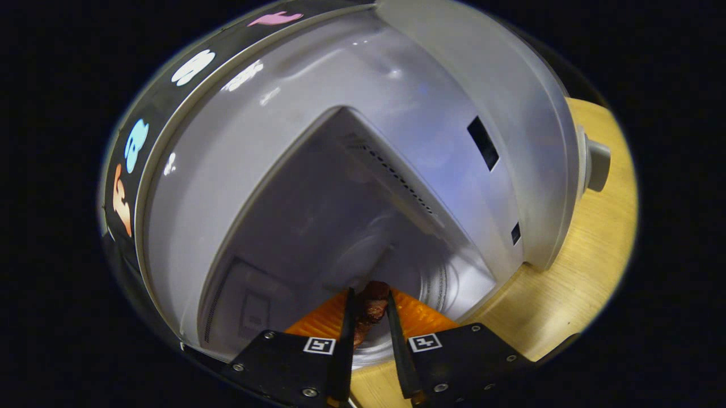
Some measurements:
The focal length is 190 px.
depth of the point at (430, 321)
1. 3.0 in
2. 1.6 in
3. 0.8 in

1

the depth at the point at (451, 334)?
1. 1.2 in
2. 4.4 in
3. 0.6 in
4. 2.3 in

4

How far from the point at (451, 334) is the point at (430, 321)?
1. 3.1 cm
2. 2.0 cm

2

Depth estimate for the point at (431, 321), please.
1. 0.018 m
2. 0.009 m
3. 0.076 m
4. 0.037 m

3

